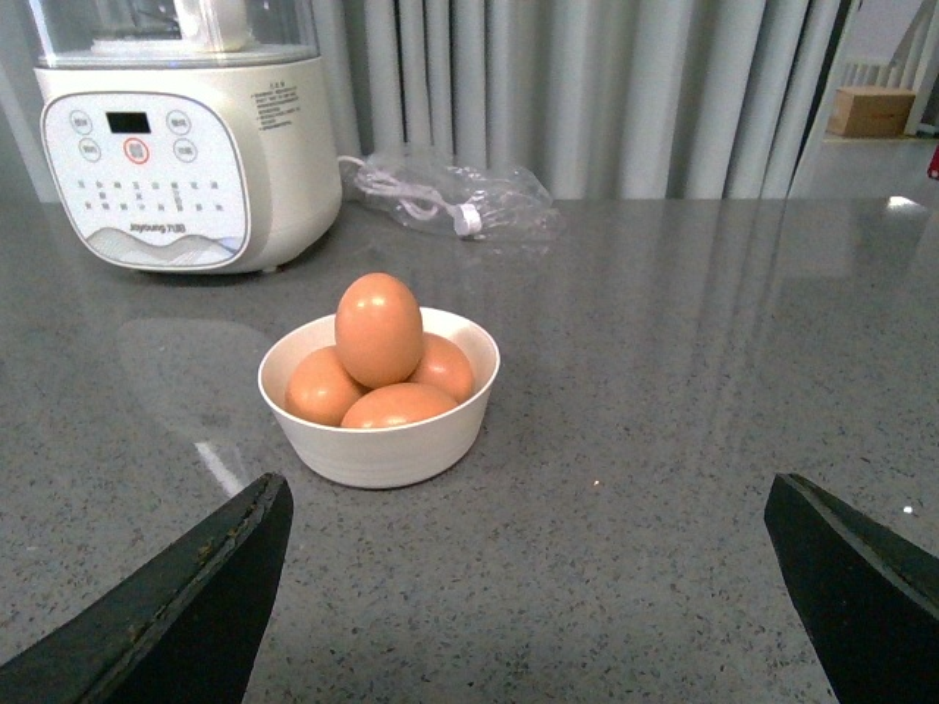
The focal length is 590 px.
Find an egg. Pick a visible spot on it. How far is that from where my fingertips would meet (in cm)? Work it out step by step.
Where the fingertips would meet: pixel (516, 490), depth ≈ 10.0 cm
Egg: pixel (379, 326), depth ≈ 26.8 cm
Ahead = object depth - fingertip depth = 26.8 - 10.0 = 16.8 cm
Right of the fingertips ≈ -5.0 cm
Down from the fingertips ≈ -3.8 cm
Total distance = √(ahead² + right² + down²) = √(16.8² + (-5.0)² + (-3.8)²) = 17.9 cm
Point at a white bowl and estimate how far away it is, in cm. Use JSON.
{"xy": [383, 458], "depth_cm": 25.3}
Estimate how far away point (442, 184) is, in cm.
59.8
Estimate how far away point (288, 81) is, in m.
0.44
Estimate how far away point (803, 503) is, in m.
0.09
